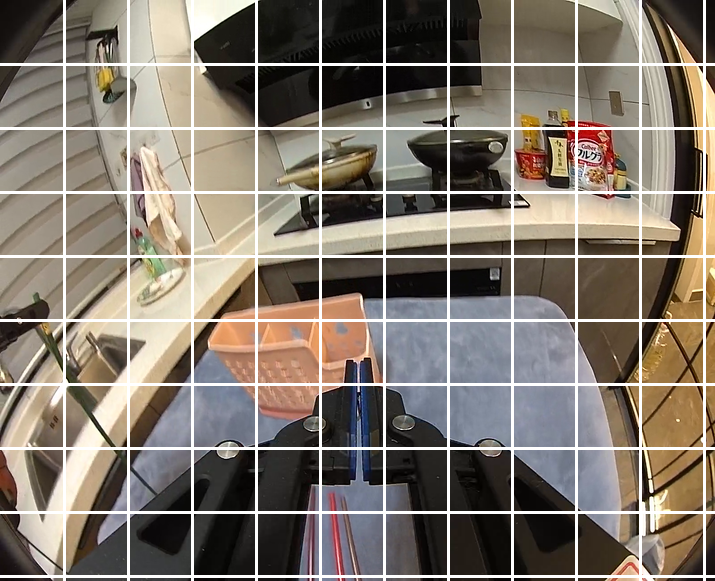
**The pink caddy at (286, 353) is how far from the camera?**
about 27.5 cm

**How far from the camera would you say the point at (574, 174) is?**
about 64.4 cm

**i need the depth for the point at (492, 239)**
about 58.3 cm

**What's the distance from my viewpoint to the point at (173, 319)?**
about 56.6 cm

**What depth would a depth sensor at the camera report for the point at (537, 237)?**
about 54.5 cm

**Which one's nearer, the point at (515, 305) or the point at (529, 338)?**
the point at (529, 338)

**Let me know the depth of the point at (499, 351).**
about 36.6 cm

